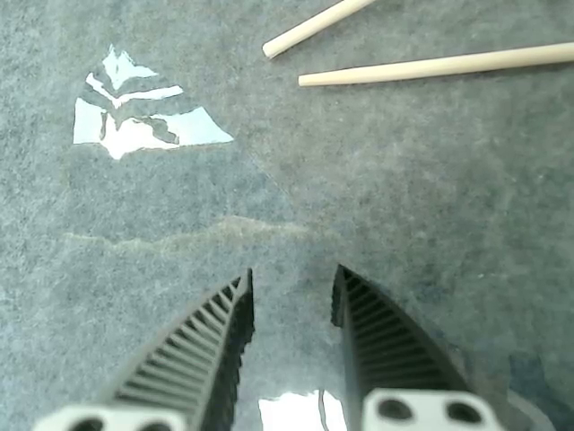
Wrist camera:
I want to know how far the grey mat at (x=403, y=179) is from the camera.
0.143 meters.
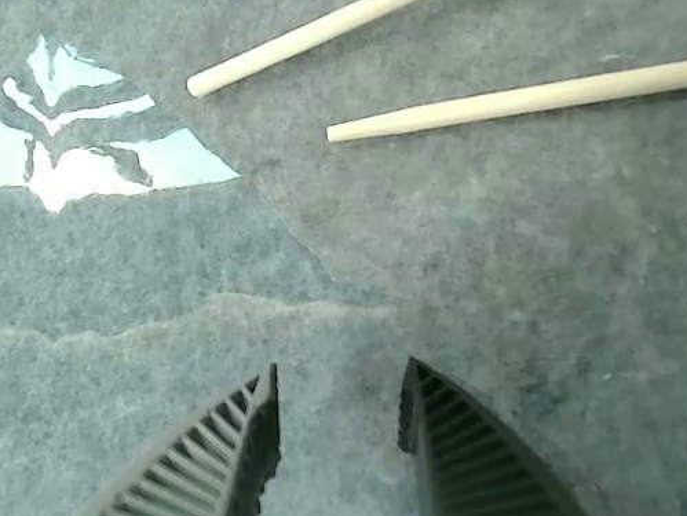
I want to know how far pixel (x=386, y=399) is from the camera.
0.144 meters.
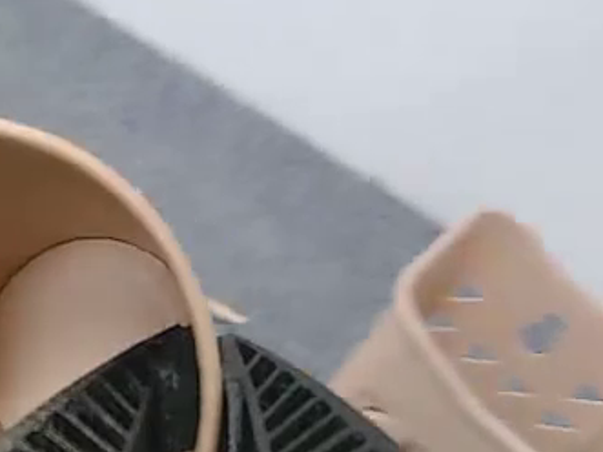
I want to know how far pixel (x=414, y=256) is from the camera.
0.484 meters.
